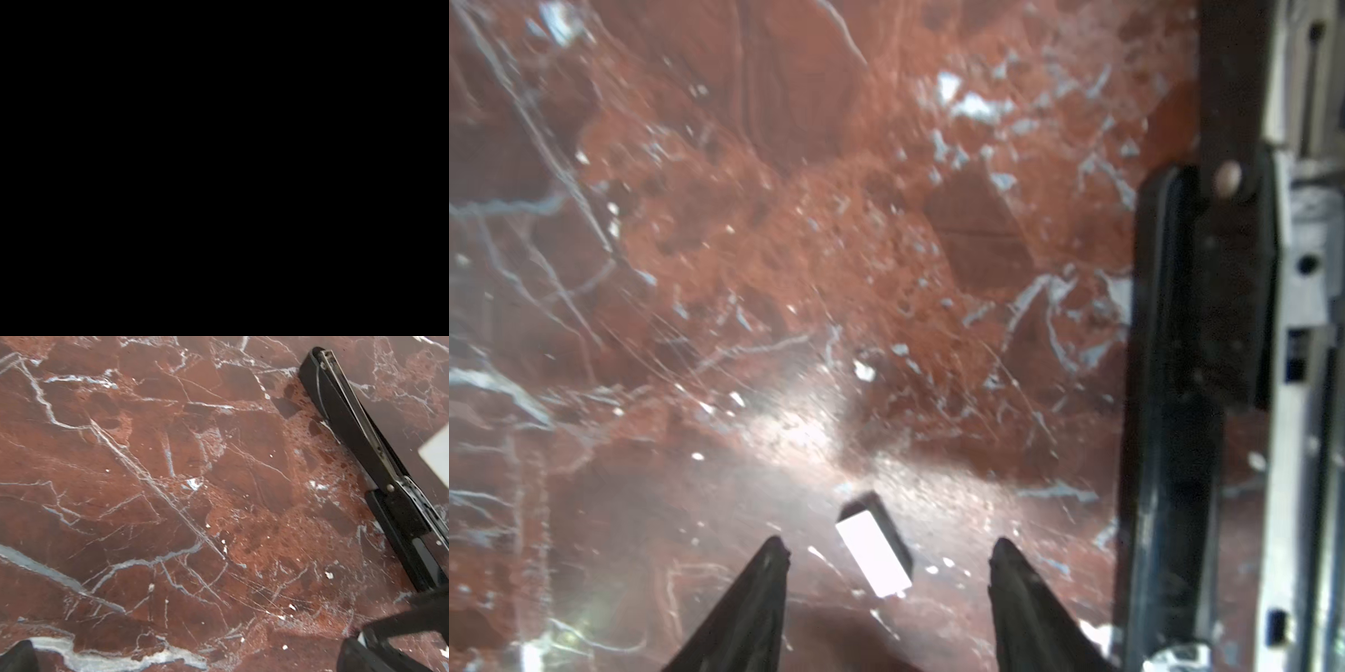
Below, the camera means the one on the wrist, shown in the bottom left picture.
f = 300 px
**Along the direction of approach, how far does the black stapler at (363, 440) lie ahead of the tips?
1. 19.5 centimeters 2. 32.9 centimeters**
1

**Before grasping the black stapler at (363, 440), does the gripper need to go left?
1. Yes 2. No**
2

